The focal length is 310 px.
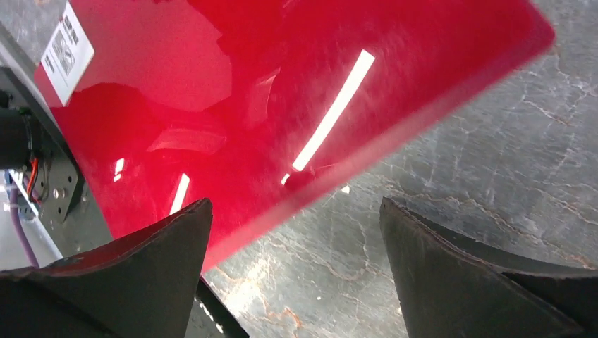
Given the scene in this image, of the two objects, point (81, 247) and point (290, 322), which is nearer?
point (290, 322)

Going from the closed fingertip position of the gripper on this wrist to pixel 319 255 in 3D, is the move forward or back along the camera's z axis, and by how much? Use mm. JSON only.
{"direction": "forward", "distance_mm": 25}

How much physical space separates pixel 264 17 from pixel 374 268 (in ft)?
0.51

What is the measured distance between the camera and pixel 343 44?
0.513 ft

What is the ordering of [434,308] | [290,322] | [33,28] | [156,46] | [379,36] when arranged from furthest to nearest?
[33,28] → [156,46] → [290,322] → [379,36] → [434,308]

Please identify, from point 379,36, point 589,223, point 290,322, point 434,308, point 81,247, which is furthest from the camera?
point 81,247

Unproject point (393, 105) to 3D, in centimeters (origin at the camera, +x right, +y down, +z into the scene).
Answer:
(4.7, -3.1, 14.8)

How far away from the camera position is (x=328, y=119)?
0.16 meters

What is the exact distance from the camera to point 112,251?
83 millimetres

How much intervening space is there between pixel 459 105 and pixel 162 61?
19.7 centimetres

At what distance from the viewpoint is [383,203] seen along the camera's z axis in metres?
0.15

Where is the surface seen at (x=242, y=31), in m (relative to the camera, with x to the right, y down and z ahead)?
(-0.033, -0.085, 0.185)

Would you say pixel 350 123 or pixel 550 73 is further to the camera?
pixel 350 123

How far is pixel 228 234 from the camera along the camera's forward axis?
20.6cm

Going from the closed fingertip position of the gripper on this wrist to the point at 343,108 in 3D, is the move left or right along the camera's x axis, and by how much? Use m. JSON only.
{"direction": "right", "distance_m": 0.025}

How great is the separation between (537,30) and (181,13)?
203 mm

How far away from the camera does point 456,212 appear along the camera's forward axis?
13.8 centimetres

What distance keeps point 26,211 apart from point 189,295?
0.35 metres

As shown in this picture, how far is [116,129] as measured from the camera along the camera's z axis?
0.25 meters

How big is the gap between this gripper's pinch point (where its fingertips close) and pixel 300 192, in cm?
2.8

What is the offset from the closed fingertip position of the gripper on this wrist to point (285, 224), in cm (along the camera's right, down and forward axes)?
(-0.6, 1.6, 3.4)

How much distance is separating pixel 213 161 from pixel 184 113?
0.04 meters

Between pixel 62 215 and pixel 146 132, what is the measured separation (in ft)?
0.49

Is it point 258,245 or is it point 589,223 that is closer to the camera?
point 589,223

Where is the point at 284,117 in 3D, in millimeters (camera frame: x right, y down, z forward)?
(-7, -30, 176)

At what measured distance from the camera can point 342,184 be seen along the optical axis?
6.46 inches

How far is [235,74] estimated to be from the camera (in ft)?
0.62
